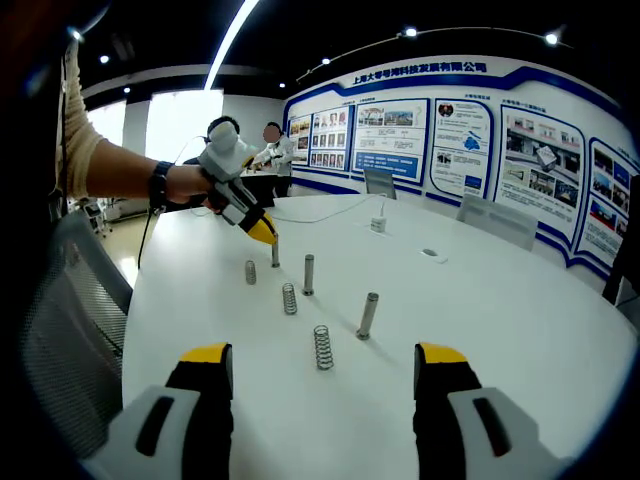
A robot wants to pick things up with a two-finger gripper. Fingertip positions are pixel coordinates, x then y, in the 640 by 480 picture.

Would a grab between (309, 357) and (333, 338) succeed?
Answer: No

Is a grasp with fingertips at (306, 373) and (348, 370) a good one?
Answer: No

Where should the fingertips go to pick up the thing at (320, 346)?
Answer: [[303, 348], [339, 346]]

